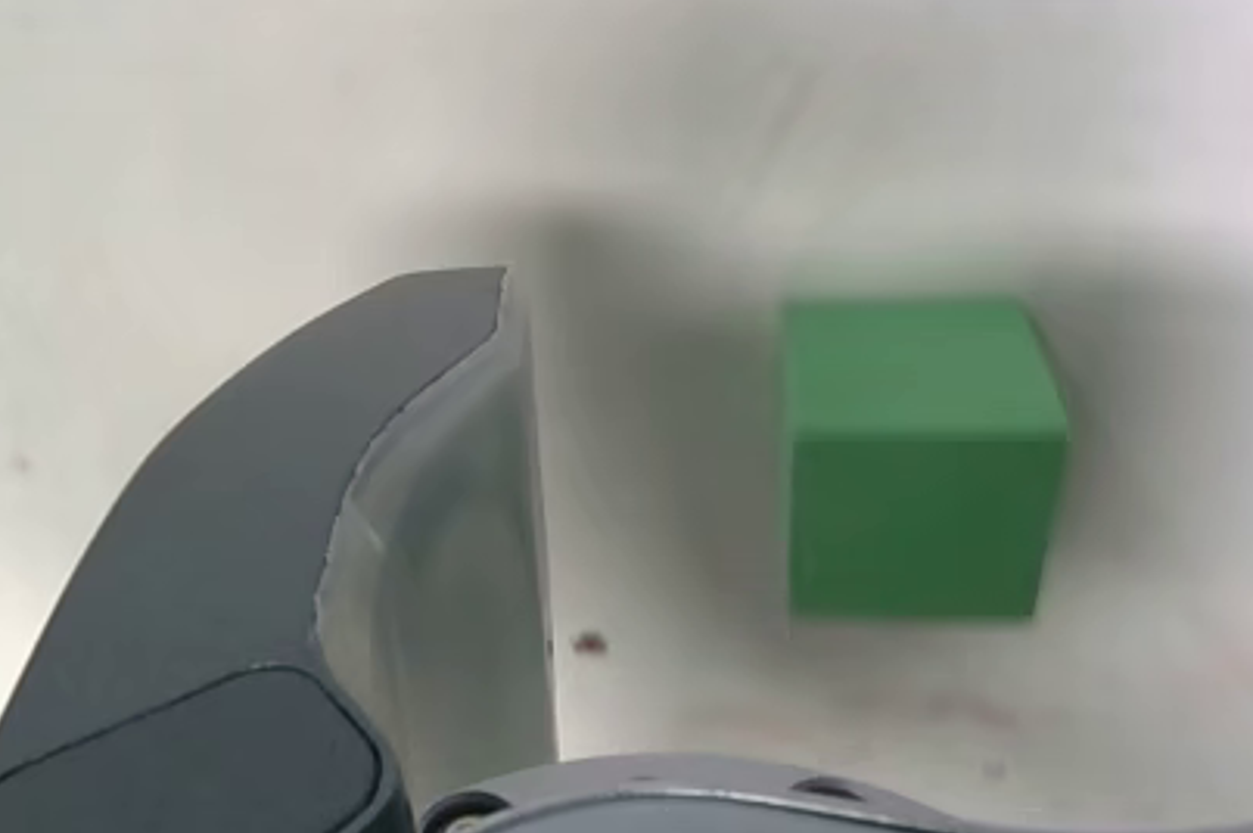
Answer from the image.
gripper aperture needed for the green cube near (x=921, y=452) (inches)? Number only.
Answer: 1.6
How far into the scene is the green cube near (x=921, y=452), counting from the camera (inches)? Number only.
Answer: 7.1
